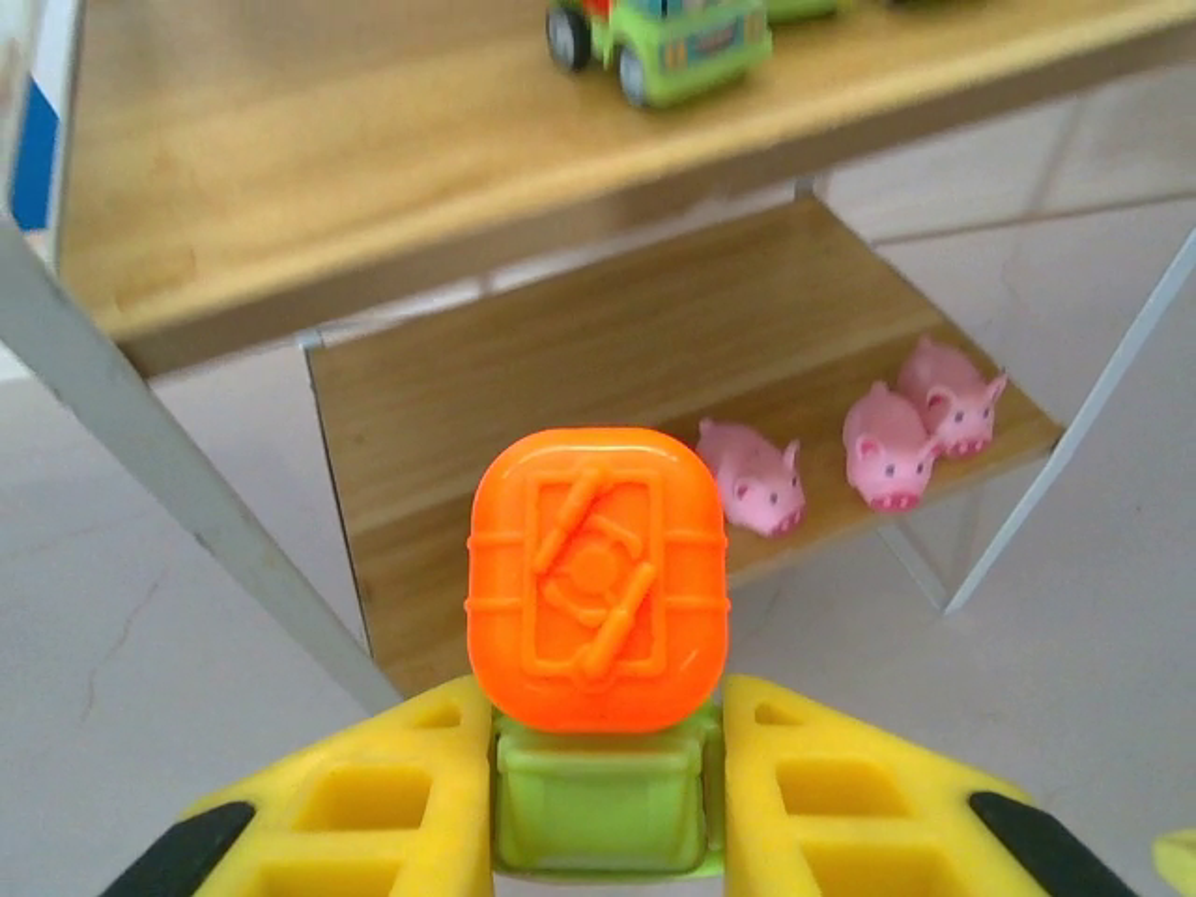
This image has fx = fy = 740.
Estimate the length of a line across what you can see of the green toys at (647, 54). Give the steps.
Physical span ≈ 4.6 cm
Edges: (552, 54), (770, 54)
Span in the image = 770 − 552 = 218 px
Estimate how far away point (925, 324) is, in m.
0.34
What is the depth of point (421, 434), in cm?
32.6
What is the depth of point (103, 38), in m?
0.19
